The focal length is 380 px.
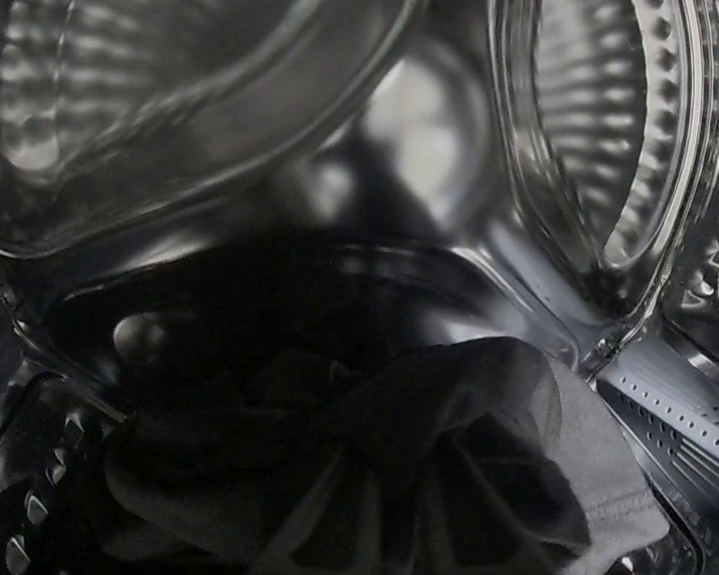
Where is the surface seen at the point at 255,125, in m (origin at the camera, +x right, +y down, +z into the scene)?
(-0.043, -0.064, 0.143)

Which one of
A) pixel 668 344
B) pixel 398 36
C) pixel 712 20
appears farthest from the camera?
pixel 668 344

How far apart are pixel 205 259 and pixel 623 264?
285 millimetres

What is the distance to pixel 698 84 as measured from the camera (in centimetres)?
19.0

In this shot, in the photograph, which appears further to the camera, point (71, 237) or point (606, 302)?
point (606, 302)

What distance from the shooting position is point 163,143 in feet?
0.49

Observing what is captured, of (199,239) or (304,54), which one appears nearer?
(304,54)

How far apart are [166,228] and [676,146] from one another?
348 mm

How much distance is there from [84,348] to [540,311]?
0.29 meters

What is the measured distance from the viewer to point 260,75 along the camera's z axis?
134 mm

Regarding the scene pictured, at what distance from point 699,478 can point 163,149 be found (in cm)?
33.7

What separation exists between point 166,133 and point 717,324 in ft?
1.17

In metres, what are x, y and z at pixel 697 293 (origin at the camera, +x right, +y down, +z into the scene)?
(0.250, 0.015, 0.223)

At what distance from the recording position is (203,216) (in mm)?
166

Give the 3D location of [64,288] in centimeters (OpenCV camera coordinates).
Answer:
(-16.3, 0.6, 18.4)

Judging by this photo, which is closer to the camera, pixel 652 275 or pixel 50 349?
pixel 50 349

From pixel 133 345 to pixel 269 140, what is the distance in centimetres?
15.2

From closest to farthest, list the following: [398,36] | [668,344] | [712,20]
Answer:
[398,36] < [712,20] < [668,344]

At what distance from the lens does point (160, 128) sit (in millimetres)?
146

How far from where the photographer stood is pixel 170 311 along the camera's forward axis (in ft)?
0.65

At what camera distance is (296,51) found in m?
0.13

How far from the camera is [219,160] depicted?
5.95 inches

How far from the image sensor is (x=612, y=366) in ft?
0.80
